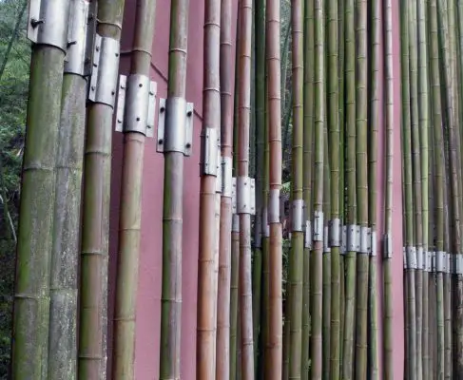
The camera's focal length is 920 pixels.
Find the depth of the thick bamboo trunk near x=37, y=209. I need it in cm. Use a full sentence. The thick bamboo trunk near x=37, y=209 sits 259.6cm from the camera.
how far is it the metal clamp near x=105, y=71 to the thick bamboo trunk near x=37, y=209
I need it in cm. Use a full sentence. Going straight from the metal clamp near x=105, y=71 to the thick bamboo trunk near x=37, y=209 covers 55.1cm.
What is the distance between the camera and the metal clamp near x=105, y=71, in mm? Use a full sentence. The distance between the lens and the metal clamp near x=105, y=71 is 2906mm.
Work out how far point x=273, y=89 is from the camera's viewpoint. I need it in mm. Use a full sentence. Point x=273, y=89 sits 4025mm from the camera.
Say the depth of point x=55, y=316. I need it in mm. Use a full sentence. From the viewpoint of this photo, point x=55, y=316 is 2654mm away.
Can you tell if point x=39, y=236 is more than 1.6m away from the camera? yep
